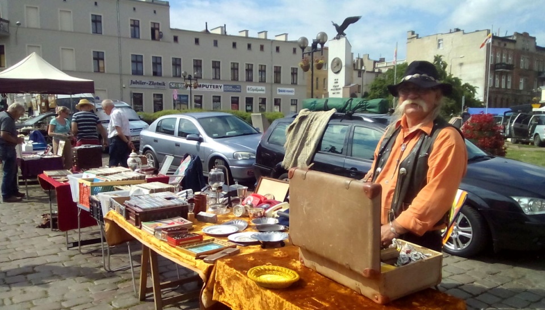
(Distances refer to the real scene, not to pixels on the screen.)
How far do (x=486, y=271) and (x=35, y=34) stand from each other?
38.8 meters

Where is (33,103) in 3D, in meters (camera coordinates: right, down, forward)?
(-11.98, -2.61, 20.55)

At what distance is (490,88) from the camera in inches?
2180

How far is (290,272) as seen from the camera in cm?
189

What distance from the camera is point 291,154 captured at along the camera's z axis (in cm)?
618

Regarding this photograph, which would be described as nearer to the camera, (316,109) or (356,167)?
(356,167)

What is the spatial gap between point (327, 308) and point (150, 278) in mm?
3041

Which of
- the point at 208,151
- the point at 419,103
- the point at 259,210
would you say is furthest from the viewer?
the point at 208,151

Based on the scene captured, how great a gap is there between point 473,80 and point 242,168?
55.8 m

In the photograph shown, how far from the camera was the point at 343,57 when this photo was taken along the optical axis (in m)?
15.7

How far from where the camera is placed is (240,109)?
4631cm

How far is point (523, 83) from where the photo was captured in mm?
61219

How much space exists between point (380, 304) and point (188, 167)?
3.48m

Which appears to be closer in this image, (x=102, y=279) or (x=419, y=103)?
(x=419, y=103)

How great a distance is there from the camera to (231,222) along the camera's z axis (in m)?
3.12

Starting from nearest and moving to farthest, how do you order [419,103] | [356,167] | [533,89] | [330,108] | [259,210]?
1. [419,103]
2. [259,210]
3. [356,167]
4. [330,108]
5. [533,89]

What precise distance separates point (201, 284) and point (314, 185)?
8.53 feet

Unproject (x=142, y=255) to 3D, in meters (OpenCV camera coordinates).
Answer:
(-1.10, 0.86, 3.49)

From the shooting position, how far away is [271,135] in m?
6.93

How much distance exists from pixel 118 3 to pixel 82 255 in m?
38.2

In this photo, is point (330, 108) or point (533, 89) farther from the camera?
point (533, 89)

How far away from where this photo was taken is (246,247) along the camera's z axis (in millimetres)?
2508

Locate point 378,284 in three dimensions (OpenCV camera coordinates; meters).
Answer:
(0.41, 0.50, 1.57)
